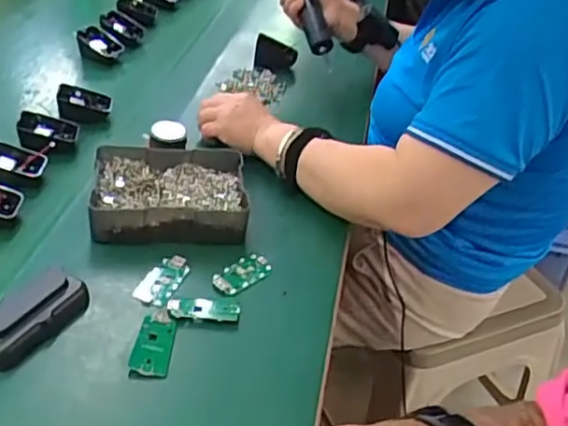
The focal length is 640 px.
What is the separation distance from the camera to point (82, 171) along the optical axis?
803 millimetres

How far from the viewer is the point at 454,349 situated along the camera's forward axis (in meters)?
0.931

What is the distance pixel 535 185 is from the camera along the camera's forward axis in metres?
0.717

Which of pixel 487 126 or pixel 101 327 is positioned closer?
pixel 101 327

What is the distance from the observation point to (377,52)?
1008mm

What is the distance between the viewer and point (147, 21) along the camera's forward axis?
111.2 centimetres

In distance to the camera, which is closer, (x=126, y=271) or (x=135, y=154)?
(x=126, y=271)

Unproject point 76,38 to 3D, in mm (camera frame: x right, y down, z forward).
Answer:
(-327, -274, 995)

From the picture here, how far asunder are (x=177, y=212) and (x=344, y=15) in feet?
1.527

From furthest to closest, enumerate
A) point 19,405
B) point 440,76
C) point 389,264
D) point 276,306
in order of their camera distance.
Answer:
1. point 389,264
2. point 440,76
3. point 276,306
4. point 19,405

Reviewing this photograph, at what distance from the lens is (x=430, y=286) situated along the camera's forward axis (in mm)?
860

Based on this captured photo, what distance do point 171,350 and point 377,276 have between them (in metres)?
0.381

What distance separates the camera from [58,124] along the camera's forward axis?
0.797m

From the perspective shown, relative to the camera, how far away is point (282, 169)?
752 millimetres

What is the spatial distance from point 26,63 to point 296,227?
23.18 inches

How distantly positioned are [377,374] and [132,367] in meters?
0.492

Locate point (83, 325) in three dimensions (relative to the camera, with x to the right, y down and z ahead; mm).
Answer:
(-176, 99, 556)

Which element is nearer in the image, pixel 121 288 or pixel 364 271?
pixel 121 288

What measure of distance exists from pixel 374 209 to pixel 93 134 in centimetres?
41.0

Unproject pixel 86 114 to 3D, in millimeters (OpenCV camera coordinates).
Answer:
(-265, -132, 848)

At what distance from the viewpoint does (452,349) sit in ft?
3.054

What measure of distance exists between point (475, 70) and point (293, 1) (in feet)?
1.328

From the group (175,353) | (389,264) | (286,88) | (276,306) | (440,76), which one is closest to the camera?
(175,353)
